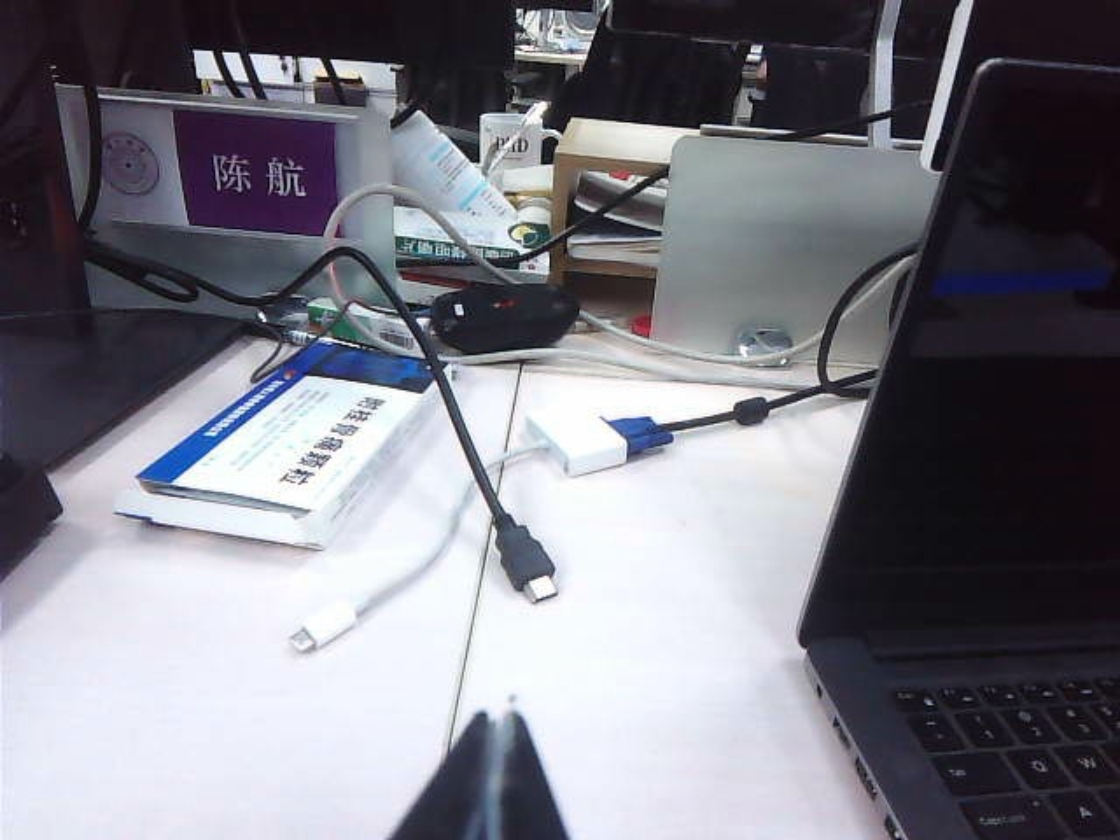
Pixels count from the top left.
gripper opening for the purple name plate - 0.077 m
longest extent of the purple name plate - 0.109 m
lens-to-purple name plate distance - 0.551 m
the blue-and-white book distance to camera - 0.400 m
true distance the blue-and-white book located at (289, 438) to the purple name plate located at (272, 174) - 0.243 m
